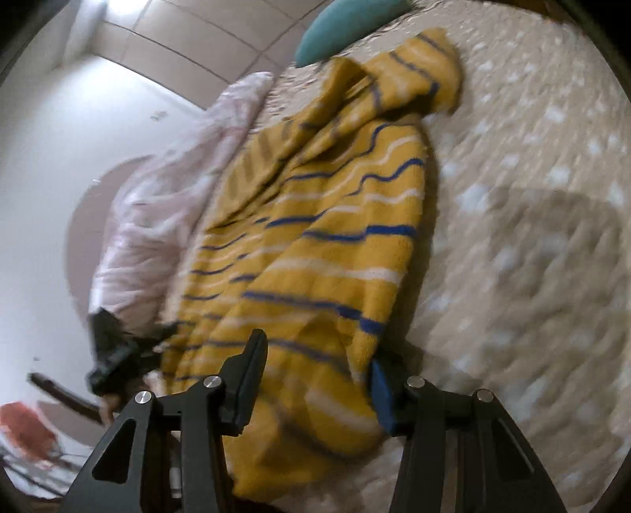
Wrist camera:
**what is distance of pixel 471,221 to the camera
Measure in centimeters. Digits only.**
9.1

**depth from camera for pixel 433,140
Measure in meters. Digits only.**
0.122

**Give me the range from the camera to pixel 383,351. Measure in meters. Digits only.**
0.095

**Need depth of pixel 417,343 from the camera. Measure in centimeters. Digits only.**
9.2

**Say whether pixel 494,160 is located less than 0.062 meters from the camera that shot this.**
No

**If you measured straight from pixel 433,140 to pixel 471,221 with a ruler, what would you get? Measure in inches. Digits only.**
2.6

